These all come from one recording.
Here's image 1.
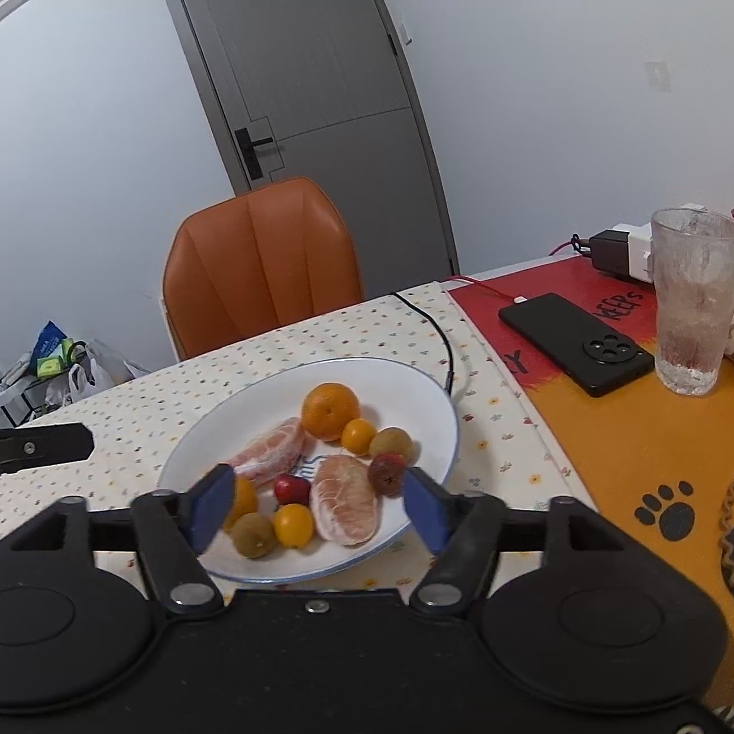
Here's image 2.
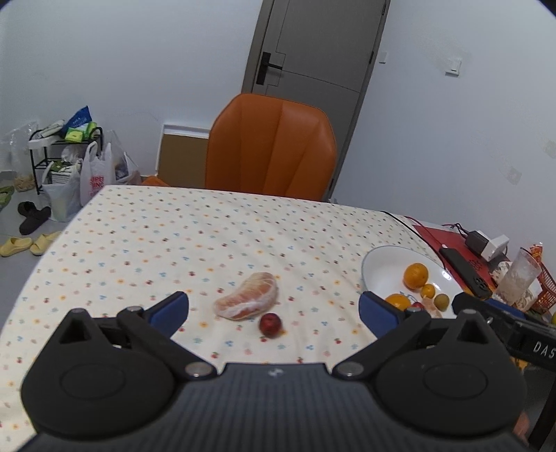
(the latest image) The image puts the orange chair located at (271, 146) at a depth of 98 cm.
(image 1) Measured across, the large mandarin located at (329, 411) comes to 4 cm.
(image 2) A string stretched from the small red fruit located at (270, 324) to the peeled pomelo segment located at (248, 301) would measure 4 cm.
